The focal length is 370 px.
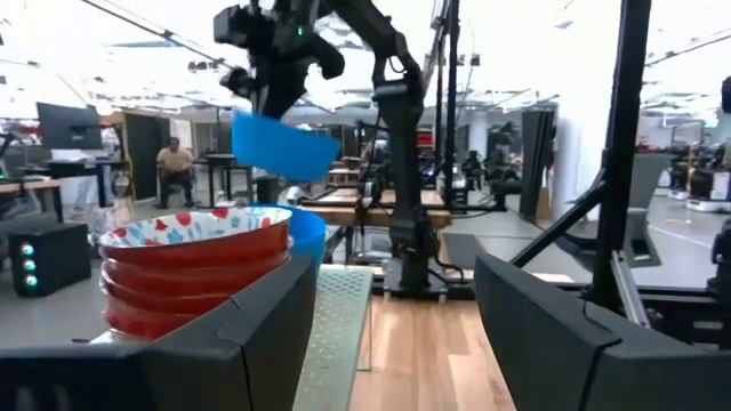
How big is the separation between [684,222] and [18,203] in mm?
6917

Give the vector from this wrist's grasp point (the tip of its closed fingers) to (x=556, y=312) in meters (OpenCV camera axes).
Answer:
(0.026, 0.001, -0.039)

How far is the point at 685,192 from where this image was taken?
4.573m

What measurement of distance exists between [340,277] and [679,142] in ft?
18.927

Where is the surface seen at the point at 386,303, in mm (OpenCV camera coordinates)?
(36, 182, 715)

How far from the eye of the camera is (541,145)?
350.6 centimetres

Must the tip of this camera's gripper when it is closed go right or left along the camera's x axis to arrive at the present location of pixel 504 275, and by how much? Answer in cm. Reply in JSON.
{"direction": "right", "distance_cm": 2.3}

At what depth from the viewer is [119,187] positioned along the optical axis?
478.6cm

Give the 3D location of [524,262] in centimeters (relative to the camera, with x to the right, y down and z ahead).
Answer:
(30.0, 10.2, 70.6)

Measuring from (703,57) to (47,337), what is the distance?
6566mm

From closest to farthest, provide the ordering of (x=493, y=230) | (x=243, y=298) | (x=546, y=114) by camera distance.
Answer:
(x=243, y=298), (x=546, y=114), (x=493, y=230)

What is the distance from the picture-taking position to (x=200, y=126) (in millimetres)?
5291

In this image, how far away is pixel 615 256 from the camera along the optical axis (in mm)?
674

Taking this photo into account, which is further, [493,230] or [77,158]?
[77,158]

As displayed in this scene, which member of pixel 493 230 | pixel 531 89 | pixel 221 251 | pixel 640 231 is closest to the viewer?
pixel 221 251

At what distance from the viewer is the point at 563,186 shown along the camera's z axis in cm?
403.3

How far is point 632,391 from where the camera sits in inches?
2.08

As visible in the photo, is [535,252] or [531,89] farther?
[531,89]

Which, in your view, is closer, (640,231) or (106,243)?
(106,243)

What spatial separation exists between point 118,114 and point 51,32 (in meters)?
1.286

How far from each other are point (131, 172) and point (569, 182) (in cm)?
534.9

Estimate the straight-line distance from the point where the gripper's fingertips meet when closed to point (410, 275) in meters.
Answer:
0.658

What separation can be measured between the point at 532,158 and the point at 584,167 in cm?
74.4

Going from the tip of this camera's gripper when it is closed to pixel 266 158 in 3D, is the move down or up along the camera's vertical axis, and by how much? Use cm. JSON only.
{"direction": "up", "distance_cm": 6.8}

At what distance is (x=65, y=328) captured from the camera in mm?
2504

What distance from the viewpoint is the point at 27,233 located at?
10.072ft

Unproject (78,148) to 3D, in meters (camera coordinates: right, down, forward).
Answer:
(-3.352, -0.690, 4.235)
